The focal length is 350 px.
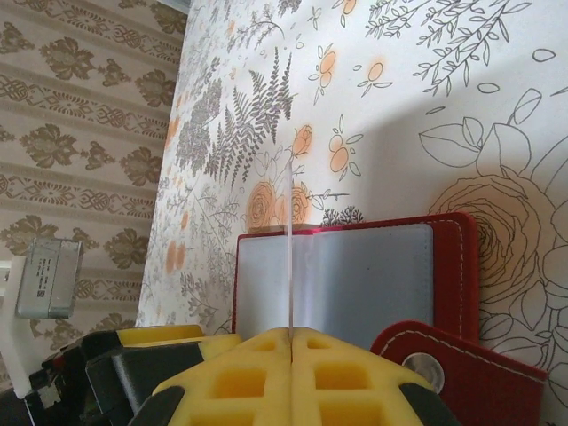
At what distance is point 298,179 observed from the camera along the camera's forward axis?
0.642ft

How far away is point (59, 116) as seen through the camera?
0.53m

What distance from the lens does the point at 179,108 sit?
49.7 cm

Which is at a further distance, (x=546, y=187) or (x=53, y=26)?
(x=53, y=26)

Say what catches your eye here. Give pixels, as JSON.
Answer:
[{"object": "thin pale credit card", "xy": [289, 240]}]

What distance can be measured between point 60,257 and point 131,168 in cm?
44.3

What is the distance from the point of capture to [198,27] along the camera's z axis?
48.2 centimetres

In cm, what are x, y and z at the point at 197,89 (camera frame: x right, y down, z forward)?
(-11.0, -15.3, 42.8)

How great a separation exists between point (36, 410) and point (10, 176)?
47.0cm

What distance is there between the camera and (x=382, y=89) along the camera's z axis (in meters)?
0.15

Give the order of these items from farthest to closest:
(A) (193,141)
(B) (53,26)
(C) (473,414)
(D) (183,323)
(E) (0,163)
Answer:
1. (B) (53,26)
2. (E) (0,163)
3. (A) (193,141)
4. (D) (183,323)
5. (C) (473,414)

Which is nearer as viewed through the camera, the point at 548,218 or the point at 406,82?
the point at 548,218

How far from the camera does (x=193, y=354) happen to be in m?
0.16

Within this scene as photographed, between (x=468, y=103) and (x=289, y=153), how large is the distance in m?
0.11

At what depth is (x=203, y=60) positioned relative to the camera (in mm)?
425

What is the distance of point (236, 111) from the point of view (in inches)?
11.72

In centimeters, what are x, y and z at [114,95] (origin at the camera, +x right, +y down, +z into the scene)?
(-28.7, -19.6, 57.4)

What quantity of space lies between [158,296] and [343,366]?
400mm
